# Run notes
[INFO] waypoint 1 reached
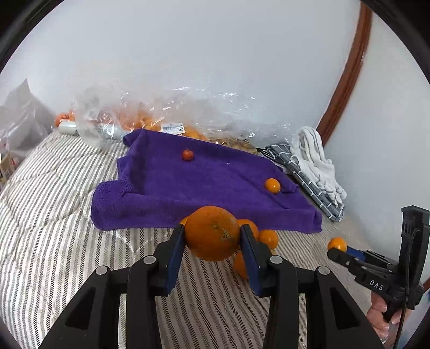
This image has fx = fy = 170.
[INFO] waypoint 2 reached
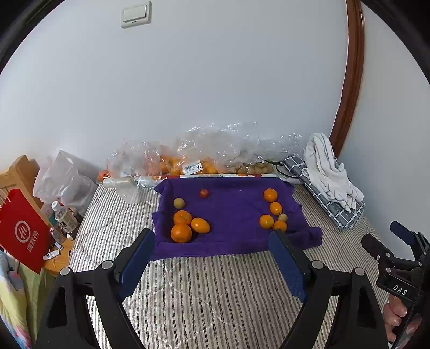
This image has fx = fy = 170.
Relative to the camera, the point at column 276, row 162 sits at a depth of 58.1 cm.
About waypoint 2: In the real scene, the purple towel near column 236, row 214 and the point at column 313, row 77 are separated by 56.3 cm, point to point.
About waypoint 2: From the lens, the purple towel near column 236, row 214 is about 39.5 cm away.
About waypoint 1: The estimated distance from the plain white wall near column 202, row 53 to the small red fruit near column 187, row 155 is 30.6 cm.
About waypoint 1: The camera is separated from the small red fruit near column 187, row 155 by 31.7 cm.
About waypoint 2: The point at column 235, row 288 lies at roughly 25.7 cm from the camera.
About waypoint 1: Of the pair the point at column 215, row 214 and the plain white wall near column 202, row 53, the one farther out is the plain white wall near column 202, row 53.
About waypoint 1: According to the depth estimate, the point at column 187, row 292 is 13.2 cm from the camera.
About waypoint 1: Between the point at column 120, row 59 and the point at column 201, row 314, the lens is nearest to the point at column 201, row 314.
